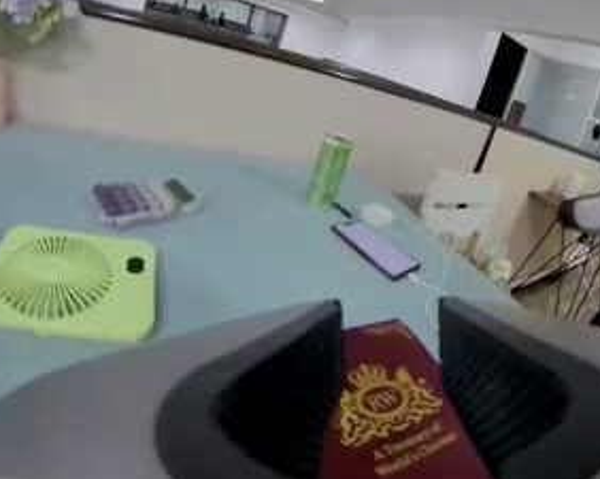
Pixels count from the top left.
the calculator or the spot at (107, 45) farther away = the spot at (107, 45)
green can visible = yep
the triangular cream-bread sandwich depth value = no triangular cream-bread sandwich in view
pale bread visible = nope
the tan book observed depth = not visible
